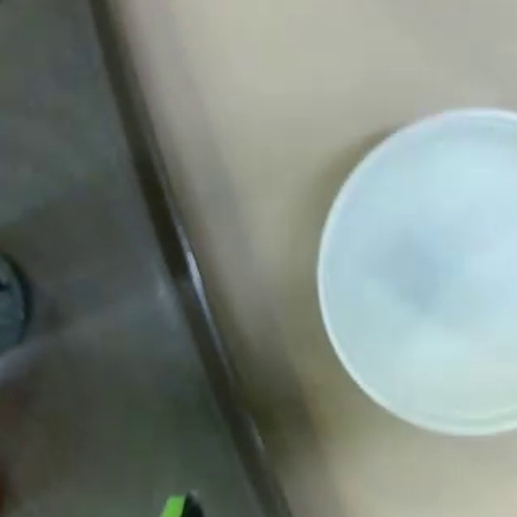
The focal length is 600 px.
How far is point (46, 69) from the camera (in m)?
0.229
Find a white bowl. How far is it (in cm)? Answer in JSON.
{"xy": [478, 259], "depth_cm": 24.3}
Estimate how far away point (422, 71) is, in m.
0.236
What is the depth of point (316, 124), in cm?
23.8
